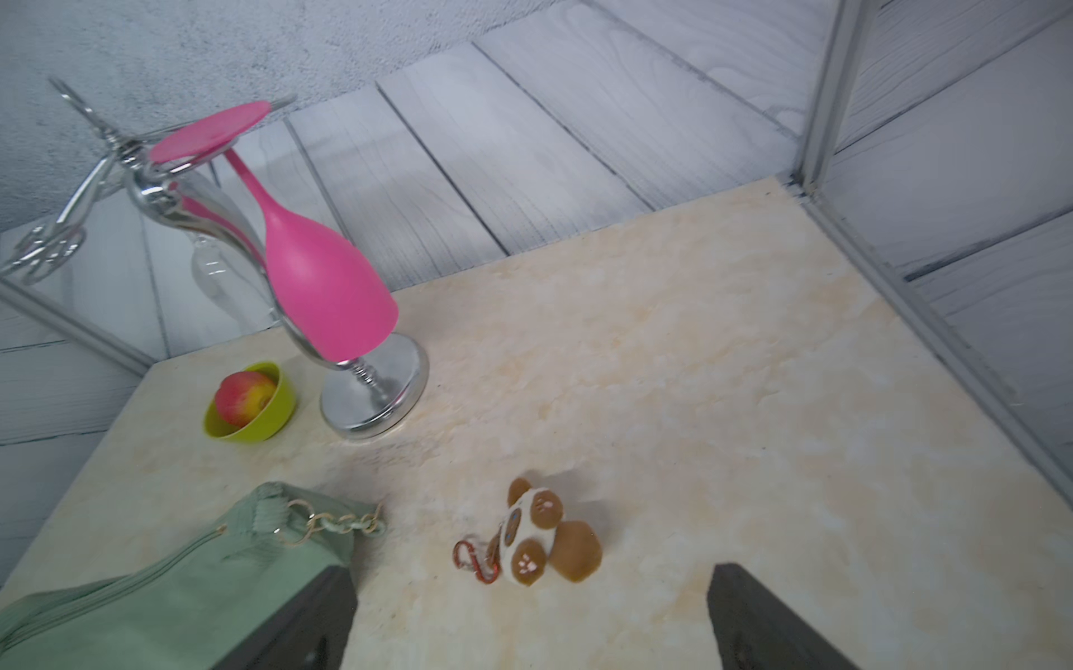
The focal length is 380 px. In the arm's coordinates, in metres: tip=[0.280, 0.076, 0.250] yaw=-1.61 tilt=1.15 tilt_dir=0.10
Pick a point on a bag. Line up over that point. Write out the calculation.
Bag: at (165, 617)
Going straight down, the gripper lands at: (627, 636)
Error right in the image: about -0.361 m
Error up in the image: about 0.010 m
Image right, in the arm's axes = (cos(yaw), sin(yaw)) = (cos(-1.61), sin(-1.61)) = (-0.039, -0.999)
Image up, in the arm's axes = (-sin(yaw), cos(yaw)) = (0.999, -0.039)
Move = error right * image right + error up * image up = -0.361 * (-0.039, -0.999) + 0.010 * (0.999, -0.039) = (0.024, 0.360) m
Target = tip + move = (0.280, 0.076) + (0.024, 0.360) = (0.304, 0.436) m
Length of the move = sqrt(0.024^2 + 0.360^2) = 0.361 m
Lined up before the move (within 0.02 m)? 0.361 >= 0.02, so no
